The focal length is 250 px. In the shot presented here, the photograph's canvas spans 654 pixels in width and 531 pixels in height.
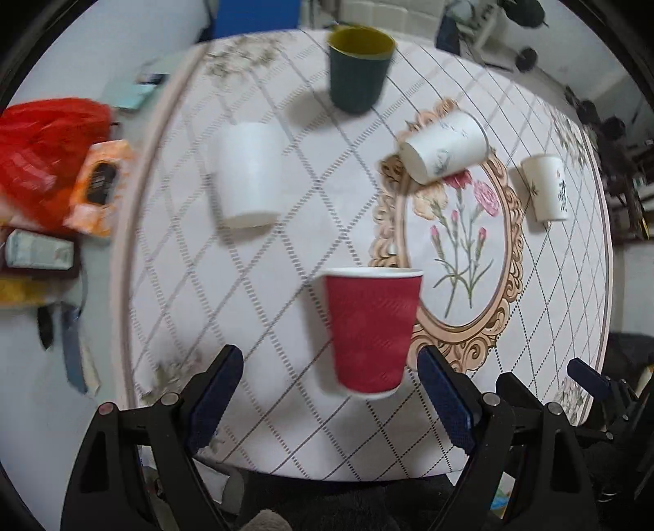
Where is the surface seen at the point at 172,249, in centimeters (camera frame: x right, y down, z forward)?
(-19.1, -3.4, 26.3)

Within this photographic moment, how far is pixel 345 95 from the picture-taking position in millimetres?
234

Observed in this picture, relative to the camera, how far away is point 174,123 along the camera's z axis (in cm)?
26.9

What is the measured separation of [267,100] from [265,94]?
0.014 m

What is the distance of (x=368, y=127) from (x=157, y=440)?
0.338 metres

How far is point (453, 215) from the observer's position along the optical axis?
10.54 inches

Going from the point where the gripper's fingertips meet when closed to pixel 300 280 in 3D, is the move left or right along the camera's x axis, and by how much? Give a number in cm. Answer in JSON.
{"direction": "left", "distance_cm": 2.9}

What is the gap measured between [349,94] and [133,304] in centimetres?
37.7

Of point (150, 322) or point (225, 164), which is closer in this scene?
point (225, 164)

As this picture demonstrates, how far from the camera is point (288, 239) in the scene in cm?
26.5

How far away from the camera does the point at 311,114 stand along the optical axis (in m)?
0.270

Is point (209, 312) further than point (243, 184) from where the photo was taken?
Yes

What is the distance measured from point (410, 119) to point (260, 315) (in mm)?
310

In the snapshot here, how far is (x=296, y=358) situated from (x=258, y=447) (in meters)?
0.138

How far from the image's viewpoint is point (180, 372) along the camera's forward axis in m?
0.258

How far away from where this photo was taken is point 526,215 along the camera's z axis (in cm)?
26.8

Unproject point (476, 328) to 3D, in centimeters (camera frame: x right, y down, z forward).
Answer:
(17.9, 6.2, 26.3)

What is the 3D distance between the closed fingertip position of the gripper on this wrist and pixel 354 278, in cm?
6.4

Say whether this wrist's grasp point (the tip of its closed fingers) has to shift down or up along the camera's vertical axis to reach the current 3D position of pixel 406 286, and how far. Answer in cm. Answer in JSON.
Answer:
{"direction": "up", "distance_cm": 2.8}

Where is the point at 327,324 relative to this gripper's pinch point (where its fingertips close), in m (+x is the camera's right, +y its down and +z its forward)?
(-0.001, 0.015, 0.132)

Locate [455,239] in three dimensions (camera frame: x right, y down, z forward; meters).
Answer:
(0.149, -0.044, 0.266)

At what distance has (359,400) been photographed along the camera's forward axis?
0.259 metres

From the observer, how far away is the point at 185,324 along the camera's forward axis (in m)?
0.260

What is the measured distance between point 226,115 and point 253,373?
33.3 centimetres
